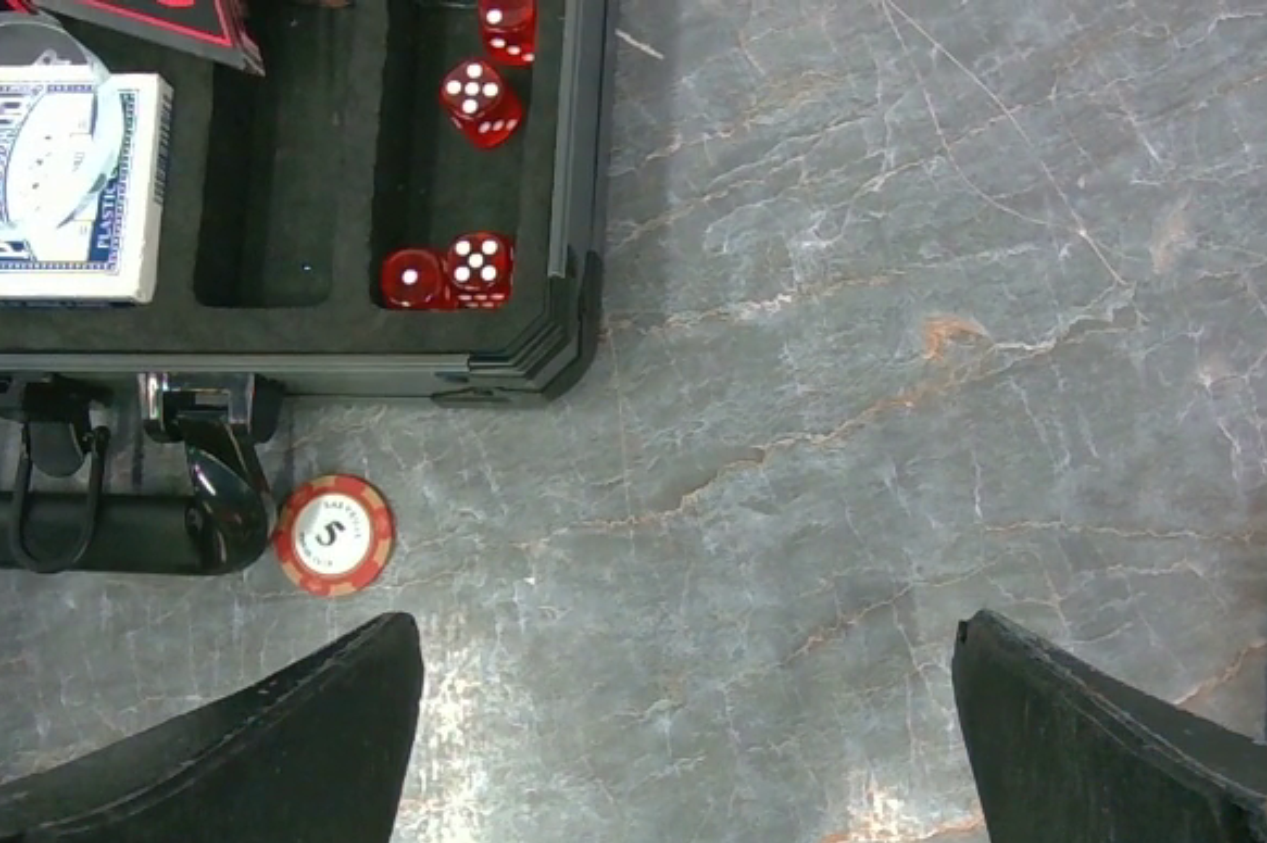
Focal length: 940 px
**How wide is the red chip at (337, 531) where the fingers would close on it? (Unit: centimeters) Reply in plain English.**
From the image, the width of the red chip at (337, 531) is estimated at 4.0 centimeters.

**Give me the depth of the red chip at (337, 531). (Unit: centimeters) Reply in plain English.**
The red chip at (337, 531) has a depth from the camera of 30.5 centimeters.

